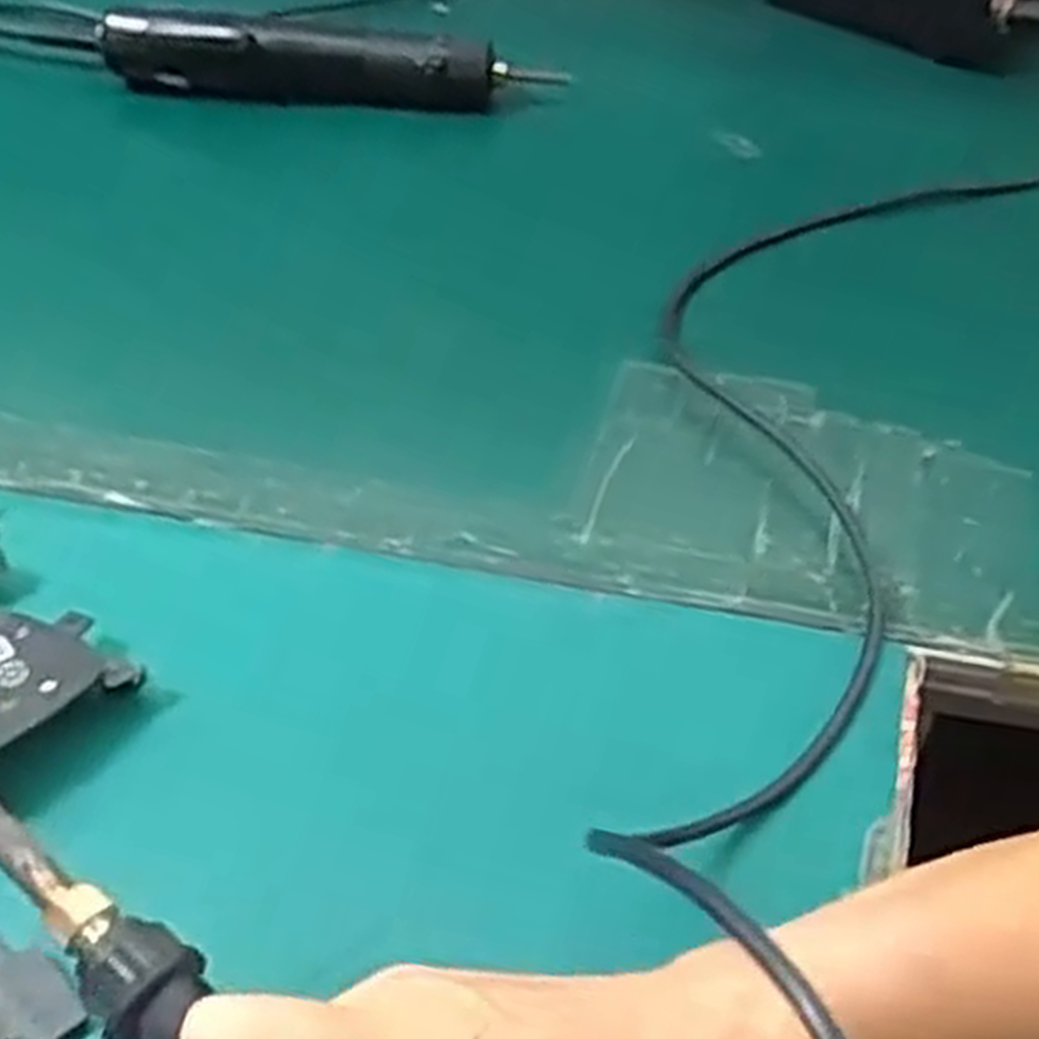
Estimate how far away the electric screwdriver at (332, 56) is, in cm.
70.8
